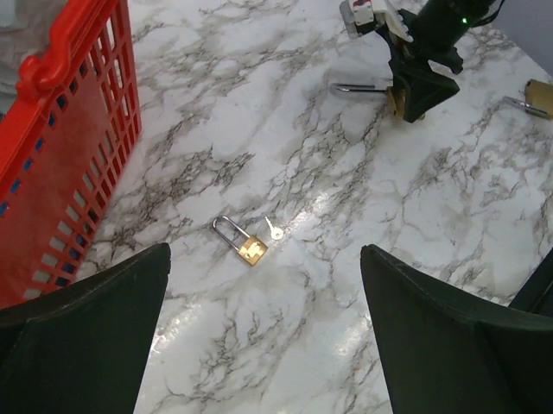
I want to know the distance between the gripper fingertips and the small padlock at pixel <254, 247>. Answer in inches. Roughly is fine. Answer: ~10 in
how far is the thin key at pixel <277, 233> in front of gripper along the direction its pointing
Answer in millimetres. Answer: ~173 mm
